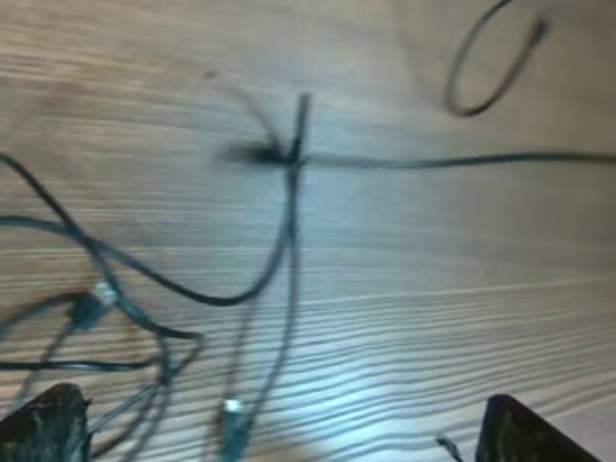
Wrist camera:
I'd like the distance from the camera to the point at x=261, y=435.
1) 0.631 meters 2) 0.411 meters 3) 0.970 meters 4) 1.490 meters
2
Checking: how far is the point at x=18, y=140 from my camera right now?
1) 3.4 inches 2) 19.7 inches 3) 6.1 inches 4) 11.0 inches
4
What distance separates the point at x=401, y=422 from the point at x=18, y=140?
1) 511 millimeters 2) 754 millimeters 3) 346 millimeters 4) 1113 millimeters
3
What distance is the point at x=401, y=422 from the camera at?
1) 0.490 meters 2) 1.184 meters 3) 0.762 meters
1
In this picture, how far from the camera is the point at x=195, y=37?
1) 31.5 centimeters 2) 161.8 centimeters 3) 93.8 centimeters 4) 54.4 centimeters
1
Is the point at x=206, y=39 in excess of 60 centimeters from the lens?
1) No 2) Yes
1
